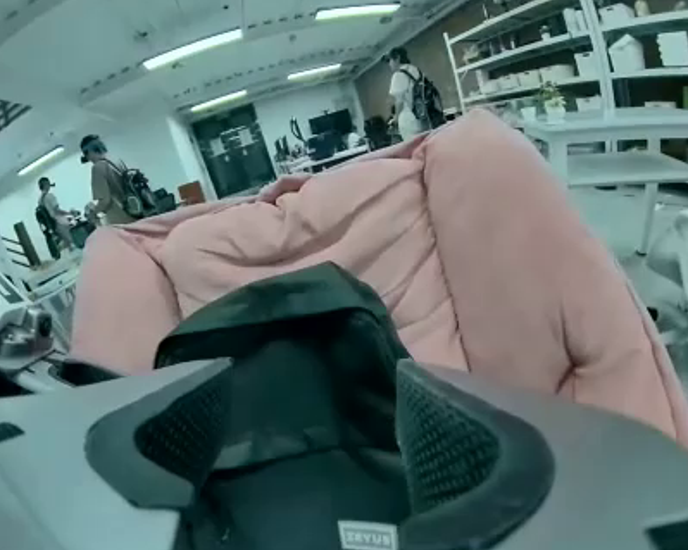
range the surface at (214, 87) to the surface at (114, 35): 2.41 metres
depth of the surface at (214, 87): 3.67 metres
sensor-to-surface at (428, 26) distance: 3.33 metres
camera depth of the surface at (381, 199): 0.32 metres
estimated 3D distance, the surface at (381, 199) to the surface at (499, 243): 0.15 metres
